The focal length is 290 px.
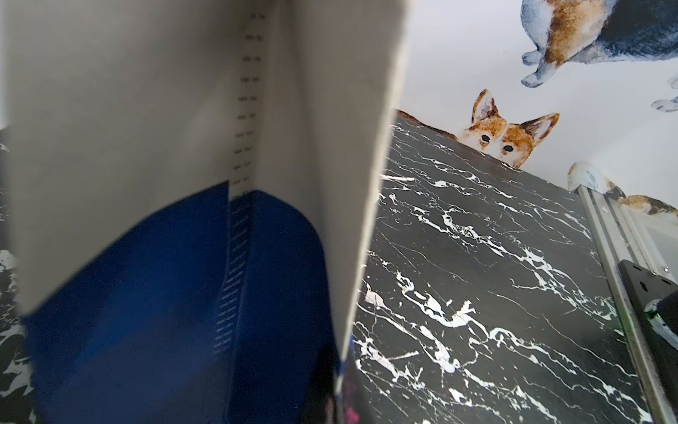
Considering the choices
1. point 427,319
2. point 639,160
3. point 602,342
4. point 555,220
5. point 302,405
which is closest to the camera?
point 302,405

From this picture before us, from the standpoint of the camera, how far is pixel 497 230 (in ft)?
1.347

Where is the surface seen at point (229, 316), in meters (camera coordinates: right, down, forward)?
(-0.039, 0.034, 0.107)

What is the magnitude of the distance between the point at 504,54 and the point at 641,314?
0.422 metres

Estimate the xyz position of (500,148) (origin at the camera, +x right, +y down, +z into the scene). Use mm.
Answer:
(337, -125, 609)

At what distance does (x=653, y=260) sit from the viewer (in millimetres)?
445

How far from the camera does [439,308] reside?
296 mm

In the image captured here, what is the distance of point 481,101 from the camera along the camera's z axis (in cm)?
58.0

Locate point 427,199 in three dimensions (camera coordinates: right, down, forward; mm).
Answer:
(127, -19, 422)

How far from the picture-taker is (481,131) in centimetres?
60.8

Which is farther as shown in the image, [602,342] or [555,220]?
[555,220]

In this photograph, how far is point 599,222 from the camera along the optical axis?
49.4 cm

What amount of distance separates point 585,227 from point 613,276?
0.318 feet

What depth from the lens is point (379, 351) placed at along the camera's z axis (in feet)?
0.817

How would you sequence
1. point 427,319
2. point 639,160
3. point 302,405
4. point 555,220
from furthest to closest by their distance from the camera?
point 639,160, point 555,220, point 427,319, point 302,405

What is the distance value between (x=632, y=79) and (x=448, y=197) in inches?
14.26

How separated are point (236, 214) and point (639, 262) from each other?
589 mm

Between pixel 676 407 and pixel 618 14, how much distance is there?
0.492m

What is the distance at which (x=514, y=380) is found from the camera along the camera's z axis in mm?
264

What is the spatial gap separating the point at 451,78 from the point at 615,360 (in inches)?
19.02

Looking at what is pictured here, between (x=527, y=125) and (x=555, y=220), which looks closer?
(x=555, y=220)

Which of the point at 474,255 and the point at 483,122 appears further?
the point at 483,122

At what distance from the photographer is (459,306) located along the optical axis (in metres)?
0.303
